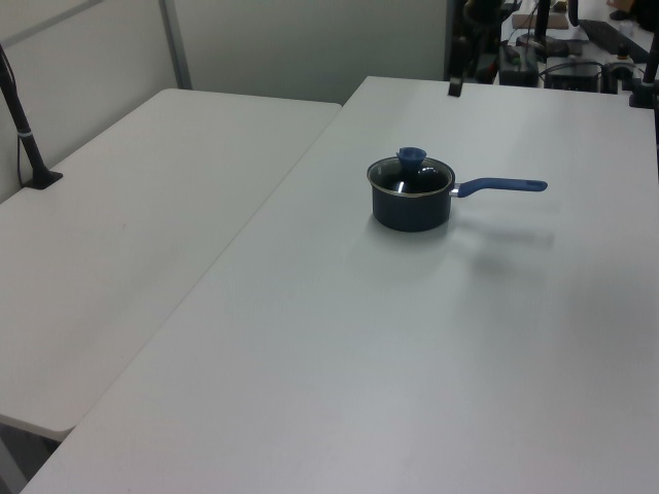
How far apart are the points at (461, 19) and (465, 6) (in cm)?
2.0
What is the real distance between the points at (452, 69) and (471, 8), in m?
0.095
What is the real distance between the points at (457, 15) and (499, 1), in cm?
6.8
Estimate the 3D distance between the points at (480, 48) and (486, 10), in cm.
10.1
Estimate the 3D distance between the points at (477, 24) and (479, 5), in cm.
2.9
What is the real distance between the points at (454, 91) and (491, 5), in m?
0.144
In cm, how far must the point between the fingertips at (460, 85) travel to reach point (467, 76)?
4.4
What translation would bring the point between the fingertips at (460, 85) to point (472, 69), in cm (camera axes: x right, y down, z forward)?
2.4, -3.5, 2.0
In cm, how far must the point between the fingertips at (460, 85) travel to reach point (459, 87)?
5.3
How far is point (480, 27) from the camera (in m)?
1.003
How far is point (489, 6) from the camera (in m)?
0.985
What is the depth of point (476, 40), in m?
1.032
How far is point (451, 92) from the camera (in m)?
1.060
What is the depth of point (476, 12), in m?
0.990
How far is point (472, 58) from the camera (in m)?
1.031
